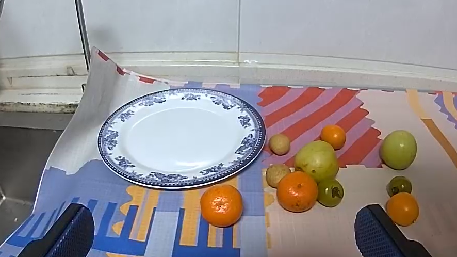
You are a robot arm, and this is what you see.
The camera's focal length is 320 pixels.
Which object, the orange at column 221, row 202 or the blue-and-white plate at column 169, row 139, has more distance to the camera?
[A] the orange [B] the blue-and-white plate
B
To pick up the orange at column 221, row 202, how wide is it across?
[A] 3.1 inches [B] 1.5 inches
B
